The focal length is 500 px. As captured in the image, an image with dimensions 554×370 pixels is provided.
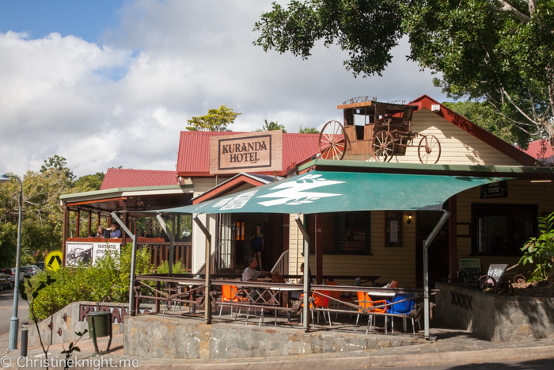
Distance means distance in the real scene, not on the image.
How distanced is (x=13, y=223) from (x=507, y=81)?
2985cm

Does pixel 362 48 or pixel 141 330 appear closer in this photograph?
pixel 141 330

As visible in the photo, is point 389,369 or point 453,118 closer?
point 389,369

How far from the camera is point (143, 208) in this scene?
20422 millimetres

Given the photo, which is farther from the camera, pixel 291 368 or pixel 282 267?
pixel 282 267

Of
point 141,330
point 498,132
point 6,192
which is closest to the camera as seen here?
point 141,330

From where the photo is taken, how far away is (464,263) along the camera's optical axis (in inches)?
493

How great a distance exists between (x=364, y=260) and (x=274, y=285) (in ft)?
17.0

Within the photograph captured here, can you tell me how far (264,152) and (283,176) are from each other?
1375 mm

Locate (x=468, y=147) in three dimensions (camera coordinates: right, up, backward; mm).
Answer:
(5235, 1015, -13641)

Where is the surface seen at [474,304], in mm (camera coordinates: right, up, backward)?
(3310, -2003, -8383)

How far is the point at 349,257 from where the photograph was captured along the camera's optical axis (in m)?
13.1

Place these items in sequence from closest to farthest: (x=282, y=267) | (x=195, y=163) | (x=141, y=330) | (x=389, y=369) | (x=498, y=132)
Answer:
(x=389, y=369), (x=141, y=330), (x=282, y=267), (x=195, y=163), (x=498, y=132)

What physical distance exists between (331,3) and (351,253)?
256 inches

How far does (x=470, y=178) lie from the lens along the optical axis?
9320mm

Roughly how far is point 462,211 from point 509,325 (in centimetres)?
580

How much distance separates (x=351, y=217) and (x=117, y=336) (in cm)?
650

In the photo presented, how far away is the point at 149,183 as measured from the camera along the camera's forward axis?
2984cm

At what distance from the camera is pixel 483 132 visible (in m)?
13.5

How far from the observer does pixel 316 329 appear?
8.28m

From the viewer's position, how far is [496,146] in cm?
1361

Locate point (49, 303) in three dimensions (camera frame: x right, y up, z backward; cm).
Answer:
(-630, -328, -1384)

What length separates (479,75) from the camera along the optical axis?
10.6 metres
